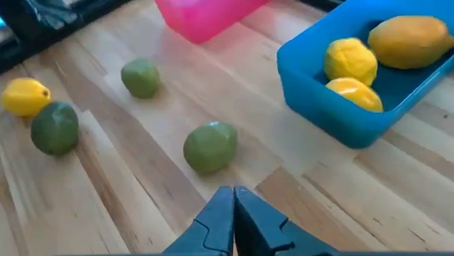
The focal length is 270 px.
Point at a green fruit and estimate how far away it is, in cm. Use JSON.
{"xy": [210, 146], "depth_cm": 26.2}
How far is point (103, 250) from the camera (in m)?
0.265
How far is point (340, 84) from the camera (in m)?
0.263
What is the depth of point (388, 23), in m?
0.302
